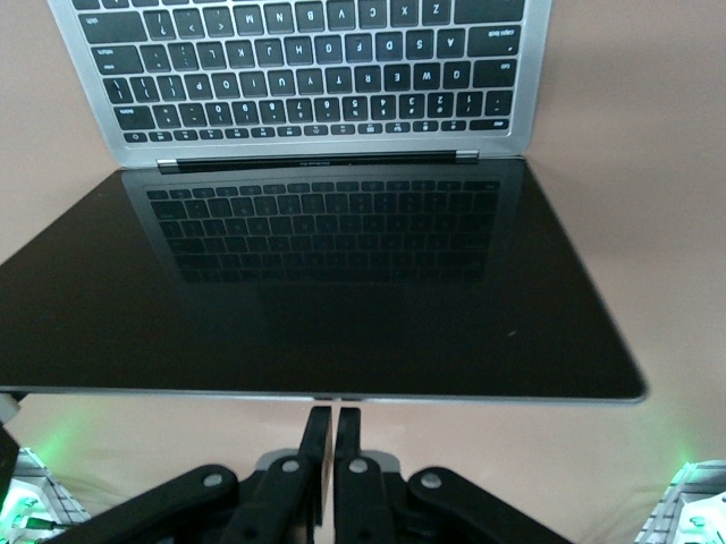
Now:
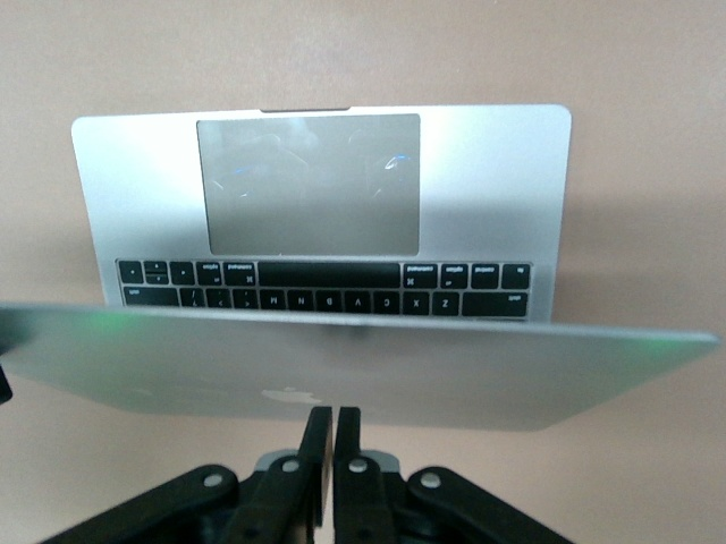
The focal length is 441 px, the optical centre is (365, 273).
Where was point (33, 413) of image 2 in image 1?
[21, 180]
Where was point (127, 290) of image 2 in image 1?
[84, 18]
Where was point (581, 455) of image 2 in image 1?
[567, 183]
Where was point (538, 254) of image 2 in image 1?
out of view
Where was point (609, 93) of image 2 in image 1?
out of view
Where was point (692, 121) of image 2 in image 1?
out of view
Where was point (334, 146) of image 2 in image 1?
out of view
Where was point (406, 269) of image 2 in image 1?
out of view
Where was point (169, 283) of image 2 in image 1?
[130, 5]
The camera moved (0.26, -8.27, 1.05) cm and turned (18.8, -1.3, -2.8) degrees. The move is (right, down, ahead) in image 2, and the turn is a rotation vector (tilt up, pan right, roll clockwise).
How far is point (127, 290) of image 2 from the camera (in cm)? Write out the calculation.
In image 1: (84, 18)
Lens distortion: small
Corrected for the turn = (84, 18) rotated by (-18.8, 1.3, 2.8) degrees = (138, 176)
Shift in y = 176 - 290 = -114 px
Pixels from centre = 176 - 273 = -97 px
Depth = (focal length · move down - pixels from centre · move ahead) / shift = (441 · (-8.27) - (-97) · 1.05) / (-114) = (-3647.07 - (-101.85)) / (-114) = -3545.22 / (-114) = 31.1 cm
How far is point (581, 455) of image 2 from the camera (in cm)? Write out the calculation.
In image 1: (567, 183)
Lens distortion: small
Corrected for the turn = (567, 183) rotated by (-18.8, 1.3, 2.8) degrees = (578, 339)
Shift in y = 339 - 455 = -116 px
Pixels from centre = 339 - 273 = 66 px
Depth = (focal length · move down - pixels from centre · move ahead) / shift = (441 · (-8.27) - 66 · 1.05) / (-116) = (-3647.07 - 69.3) / (-116) = -3716.37 / (-116) = 32.0 cm
